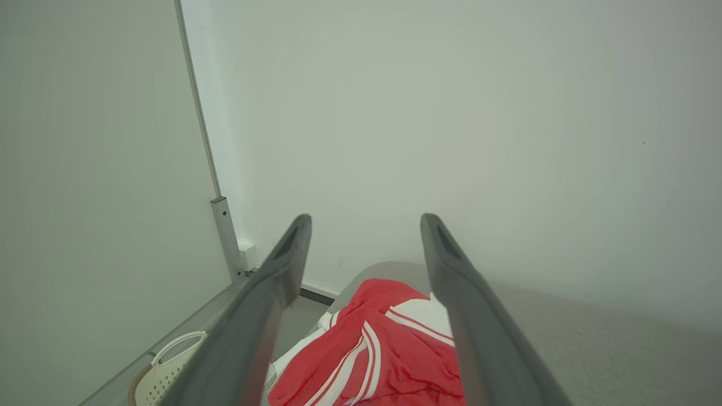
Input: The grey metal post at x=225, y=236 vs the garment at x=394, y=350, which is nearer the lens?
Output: garment
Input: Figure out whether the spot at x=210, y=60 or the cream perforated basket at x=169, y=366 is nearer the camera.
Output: cream perforated basket at x=169, y=366
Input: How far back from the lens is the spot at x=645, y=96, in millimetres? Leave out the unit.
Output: 417
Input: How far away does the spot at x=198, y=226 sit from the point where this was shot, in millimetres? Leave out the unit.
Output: 767
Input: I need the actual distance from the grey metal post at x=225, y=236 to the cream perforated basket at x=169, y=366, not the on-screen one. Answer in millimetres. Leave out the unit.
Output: 375
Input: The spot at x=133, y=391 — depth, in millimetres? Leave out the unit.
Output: 514
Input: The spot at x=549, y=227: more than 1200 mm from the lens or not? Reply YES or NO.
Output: NO.
